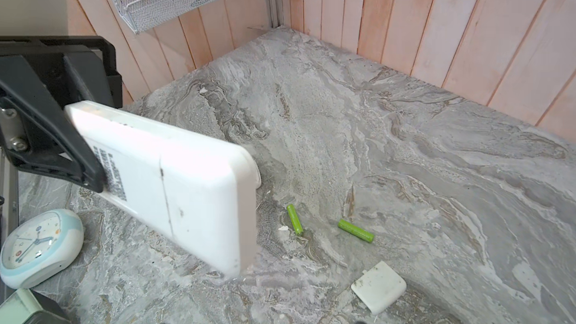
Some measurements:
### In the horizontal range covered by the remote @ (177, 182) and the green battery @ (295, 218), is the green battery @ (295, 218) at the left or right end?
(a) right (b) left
a

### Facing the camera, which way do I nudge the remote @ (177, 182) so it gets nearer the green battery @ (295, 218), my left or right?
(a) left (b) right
a

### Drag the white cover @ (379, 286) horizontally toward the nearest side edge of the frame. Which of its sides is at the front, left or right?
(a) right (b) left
a

